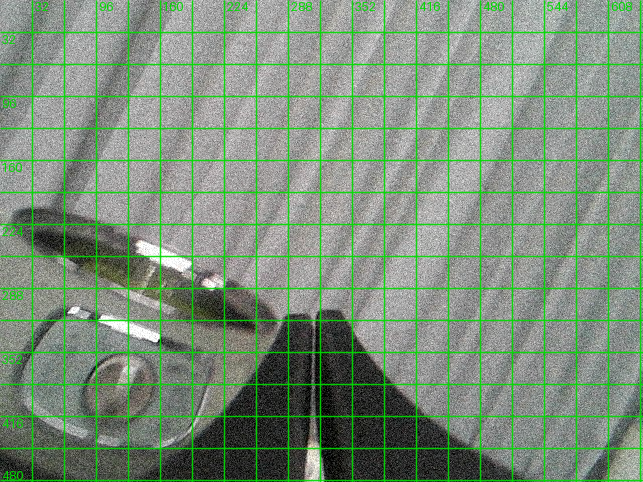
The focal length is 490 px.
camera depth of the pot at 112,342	31.6cm
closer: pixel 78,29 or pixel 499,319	pixel 78,29
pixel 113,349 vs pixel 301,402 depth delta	23.6cm
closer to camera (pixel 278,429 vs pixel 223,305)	pixel 278,429
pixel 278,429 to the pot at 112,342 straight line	27.8cm
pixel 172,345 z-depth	33.1cm
